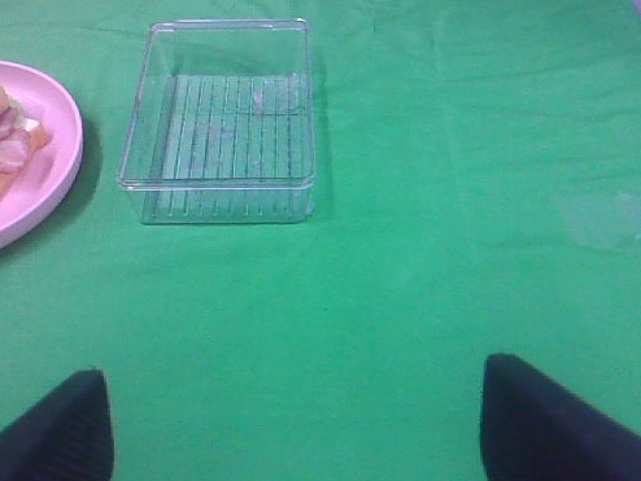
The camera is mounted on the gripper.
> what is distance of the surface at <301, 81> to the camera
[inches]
About 22.0 inches.
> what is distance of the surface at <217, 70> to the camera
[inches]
About 22.3 inches.
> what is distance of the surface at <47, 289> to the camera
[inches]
About 16.3 inches.
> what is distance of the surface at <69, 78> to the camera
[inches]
About 21.8 inches.
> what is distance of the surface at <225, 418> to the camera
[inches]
About 14.4 inches.
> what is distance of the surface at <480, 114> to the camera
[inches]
About 21.1 inches.
